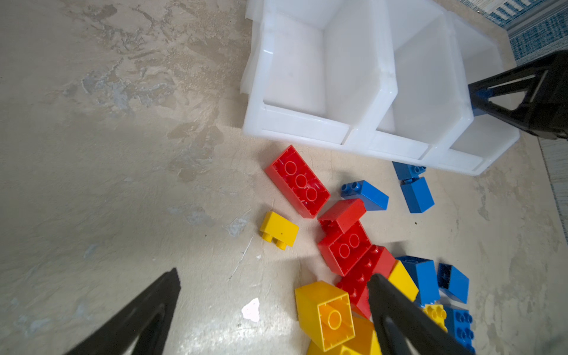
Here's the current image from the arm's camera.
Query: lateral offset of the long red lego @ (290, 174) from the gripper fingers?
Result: Right 1.7cm.
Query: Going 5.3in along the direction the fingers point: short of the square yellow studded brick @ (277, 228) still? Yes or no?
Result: No.
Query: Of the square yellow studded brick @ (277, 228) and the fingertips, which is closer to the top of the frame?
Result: The square yellow studded brick @ (277, 228).
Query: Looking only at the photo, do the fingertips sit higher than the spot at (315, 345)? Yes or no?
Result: Yes.
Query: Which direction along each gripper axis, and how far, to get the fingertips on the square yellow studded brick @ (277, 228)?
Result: Right 0.3cm, down 3.9cm, forward 8.2cm.
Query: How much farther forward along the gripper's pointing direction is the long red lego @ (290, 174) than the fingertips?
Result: 11.1cm.
